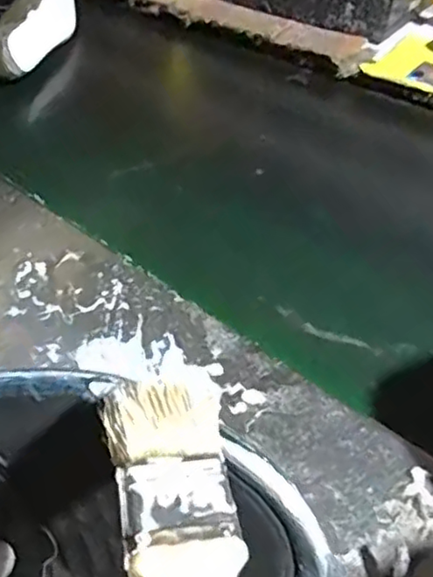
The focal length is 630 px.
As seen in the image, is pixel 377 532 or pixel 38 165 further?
pixel 38 165

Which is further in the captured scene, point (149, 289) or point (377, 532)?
point (149, 289)

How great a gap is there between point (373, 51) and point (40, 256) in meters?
0.554

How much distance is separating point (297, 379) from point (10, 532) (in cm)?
24.0

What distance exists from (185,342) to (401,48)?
56.6 centimetres

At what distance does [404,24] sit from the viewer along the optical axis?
886mm

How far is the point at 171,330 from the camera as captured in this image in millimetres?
504

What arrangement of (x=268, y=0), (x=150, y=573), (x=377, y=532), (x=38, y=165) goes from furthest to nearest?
1. (x=268, y=0)
2. (x=38, y=165)
3. (x=377, y=532)
4. (x=150, y=573)

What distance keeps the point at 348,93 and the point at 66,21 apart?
1.439 feet

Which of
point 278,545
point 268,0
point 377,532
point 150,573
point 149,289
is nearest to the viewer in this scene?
point 150,573

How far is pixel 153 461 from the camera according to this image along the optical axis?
202 mm

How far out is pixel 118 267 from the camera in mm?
551

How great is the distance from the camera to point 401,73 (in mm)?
804

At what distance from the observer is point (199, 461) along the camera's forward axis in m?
0.206

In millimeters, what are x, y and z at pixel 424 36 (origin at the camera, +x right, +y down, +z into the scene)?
(288, -349, 867)

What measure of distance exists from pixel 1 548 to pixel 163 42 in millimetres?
826

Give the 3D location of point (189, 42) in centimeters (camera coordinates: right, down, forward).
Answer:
(-4.1, -37.4, 93.5)

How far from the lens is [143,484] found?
196mm

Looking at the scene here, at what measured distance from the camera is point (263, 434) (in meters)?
0.439

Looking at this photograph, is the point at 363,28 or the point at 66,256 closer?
the point at 66,256

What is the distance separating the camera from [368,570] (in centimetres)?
37.7

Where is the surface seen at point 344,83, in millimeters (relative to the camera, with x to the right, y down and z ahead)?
(167, -269, 820)
